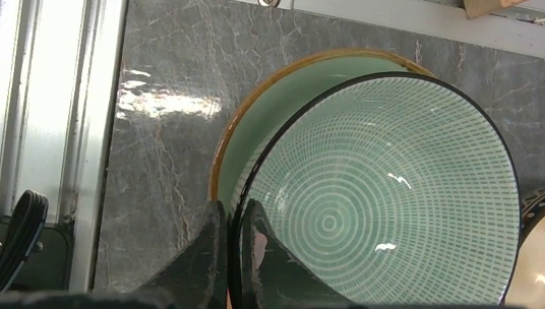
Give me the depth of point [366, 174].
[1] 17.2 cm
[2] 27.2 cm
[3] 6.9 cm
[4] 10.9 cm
[1]
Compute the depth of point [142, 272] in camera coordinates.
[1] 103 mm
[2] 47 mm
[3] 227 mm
[3]
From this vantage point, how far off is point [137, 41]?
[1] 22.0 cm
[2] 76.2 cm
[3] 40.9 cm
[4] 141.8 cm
[1]
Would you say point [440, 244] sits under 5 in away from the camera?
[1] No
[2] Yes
[1]
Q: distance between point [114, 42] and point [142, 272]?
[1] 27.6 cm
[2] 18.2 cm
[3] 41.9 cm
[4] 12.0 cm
[4]
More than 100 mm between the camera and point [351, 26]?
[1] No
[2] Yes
[2]
